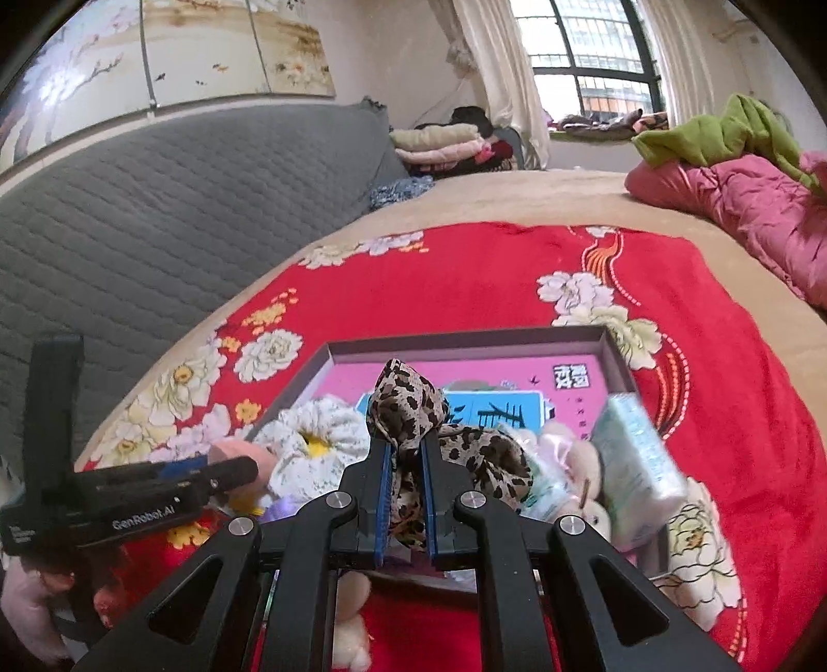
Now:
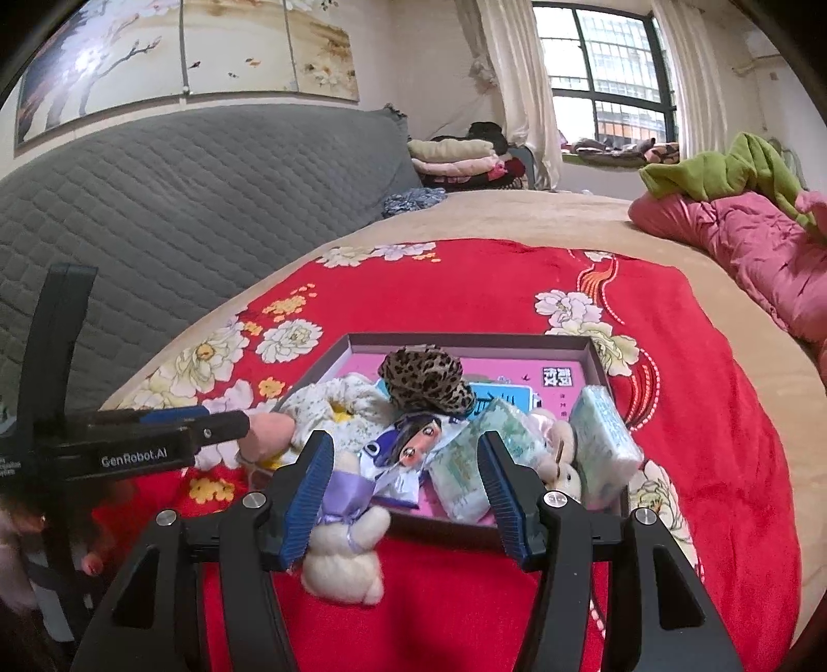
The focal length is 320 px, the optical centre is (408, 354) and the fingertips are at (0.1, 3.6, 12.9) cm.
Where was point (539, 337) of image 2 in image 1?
[546, 330]
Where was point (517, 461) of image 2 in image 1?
[528, 513]
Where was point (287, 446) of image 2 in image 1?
[264, 488]
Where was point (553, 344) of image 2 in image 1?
[564, 337]
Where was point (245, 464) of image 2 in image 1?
[218, 507]
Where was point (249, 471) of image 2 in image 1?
[223, 514]
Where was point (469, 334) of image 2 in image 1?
[466, 332]
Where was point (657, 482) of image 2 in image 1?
[698, 505]
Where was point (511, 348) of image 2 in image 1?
[515, 345]
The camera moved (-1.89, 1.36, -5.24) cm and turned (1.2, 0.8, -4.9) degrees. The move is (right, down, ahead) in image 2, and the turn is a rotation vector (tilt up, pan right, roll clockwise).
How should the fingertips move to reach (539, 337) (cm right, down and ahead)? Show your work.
In image 1: (546, 330)
Lens distortion: too large to triangulate
Depth ≈ 33.4 cm
Right of the camera ≈ 14.6 cm
Down from the camera ≈ -1.9 cm
From the fingertips = (right, down, depth) - fingertips = (14.6, -1.9, 33.4) - (0.1, 3.6, 12.9) = (14.5, -5.5, 20.5) cm
Between the fingers? no
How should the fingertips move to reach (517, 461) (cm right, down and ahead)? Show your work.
In image 1: (528, 513)
Lens distortion: too large to triangulate
Depth ≈ 17.5 cm
Right of the camera ≈ 6.5 cm
Down from the camera ≈ 6.4 cm
From the fingertips = (right, down, depth) - fingertips = (6.5, 6.4, 17.5) - (0.1, 3.6, 12.9) = (6.4, 2.8, 4.6) cm
Between the fingers? no
